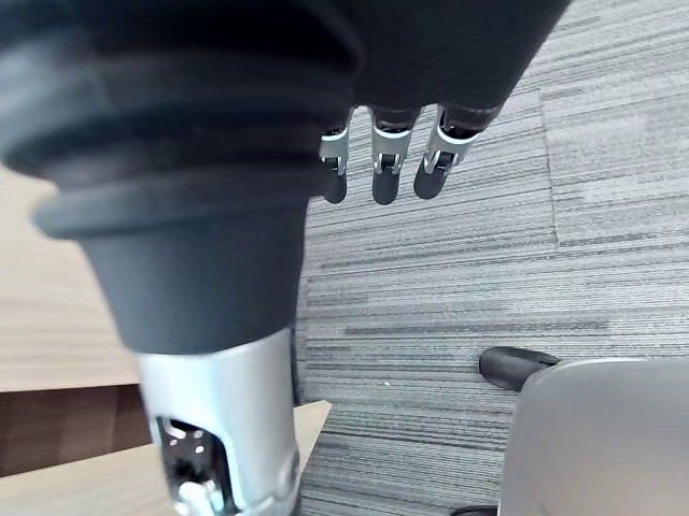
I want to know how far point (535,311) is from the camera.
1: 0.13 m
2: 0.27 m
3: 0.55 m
3
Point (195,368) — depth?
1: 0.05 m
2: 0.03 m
1
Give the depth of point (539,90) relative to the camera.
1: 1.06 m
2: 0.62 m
2
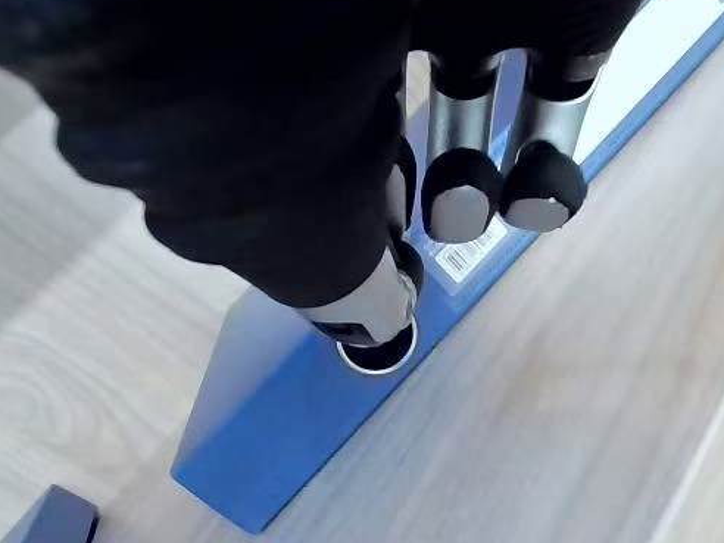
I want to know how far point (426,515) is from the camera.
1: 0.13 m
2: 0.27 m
1
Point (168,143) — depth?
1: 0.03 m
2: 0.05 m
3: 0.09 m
2
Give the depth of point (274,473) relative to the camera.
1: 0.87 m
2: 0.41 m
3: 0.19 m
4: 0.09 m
3
